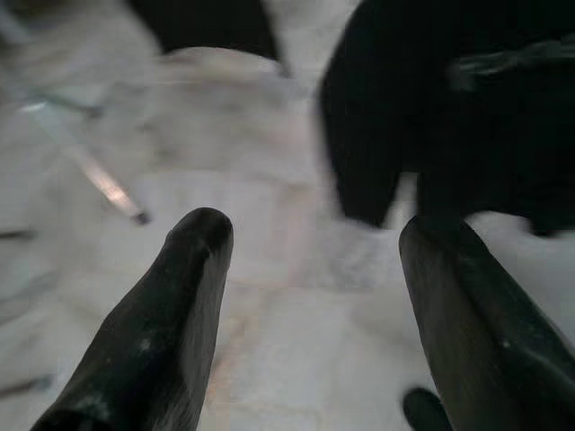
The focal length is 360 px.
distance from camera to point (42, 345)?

0.815 metres

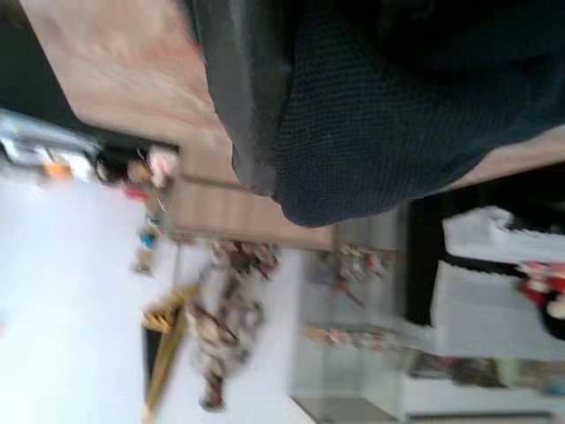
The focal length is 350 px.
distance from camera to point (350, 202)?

0.071 metres

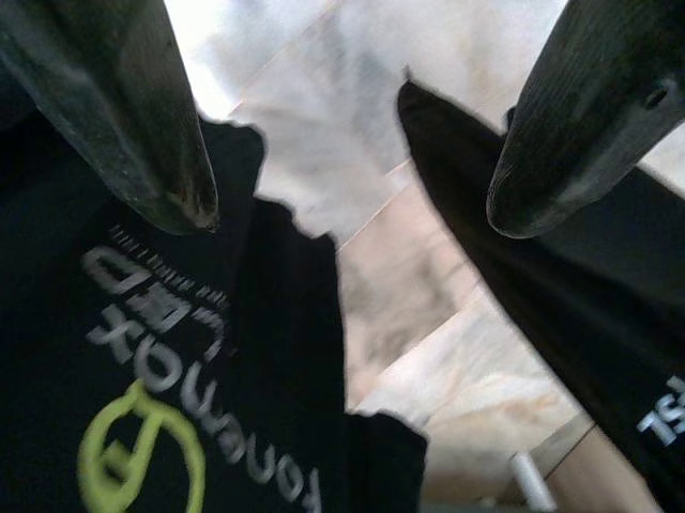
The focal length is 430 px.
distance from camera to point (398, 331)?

0.967 metres

